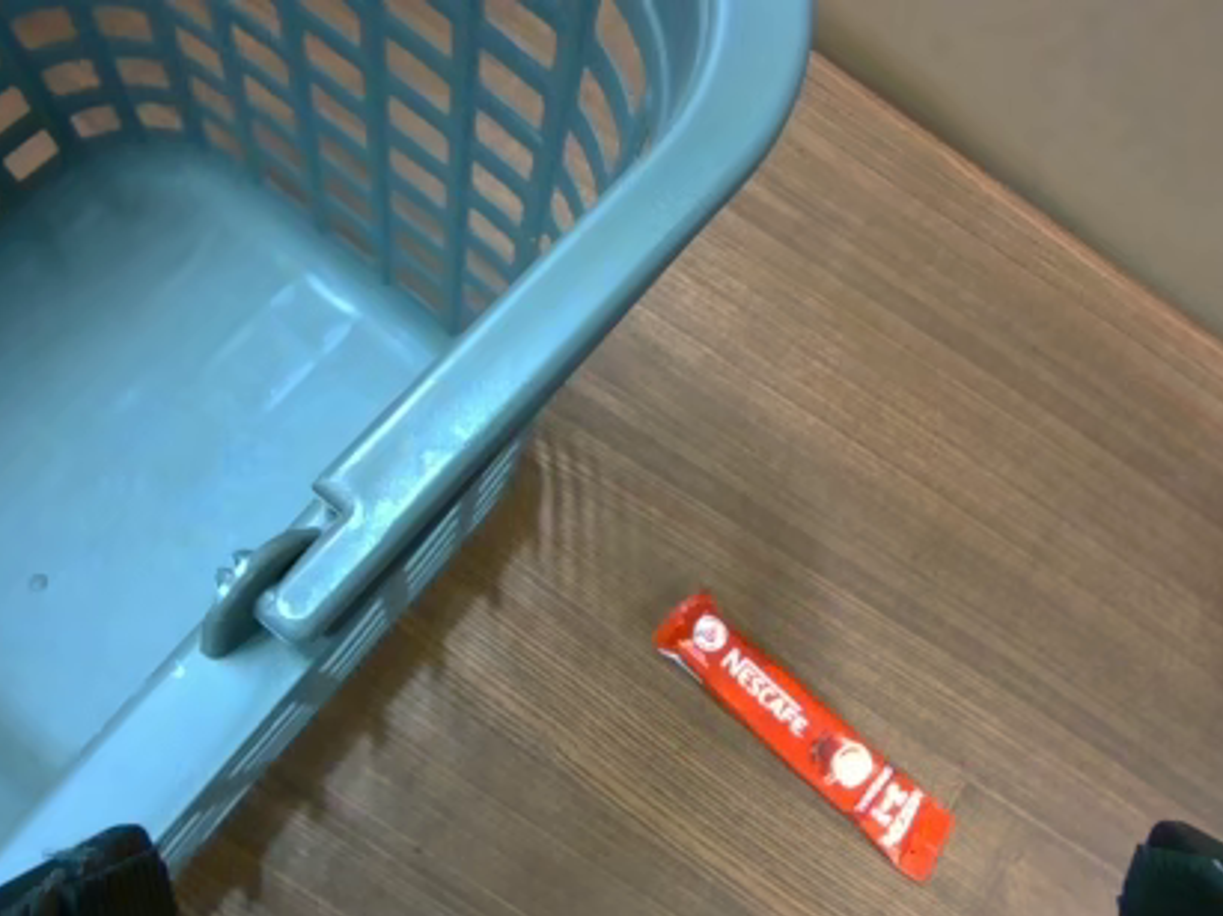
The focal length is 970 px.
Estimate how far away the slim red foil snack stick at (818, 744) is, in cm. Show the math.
Actual span ≈ 15.7 cm
Opposite edges: (672, 611), (938, 854)
Apparent span = √((938 - 672)² + (854 - 611)²) = 360 px
Distance = focal length · actual span / apparent span = 970 · 15.7 / 360 = 42.3 cm
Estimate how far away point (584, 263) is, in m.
0.149
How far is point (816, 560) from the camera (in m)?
0.449
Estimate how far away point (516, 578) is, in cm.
42.6
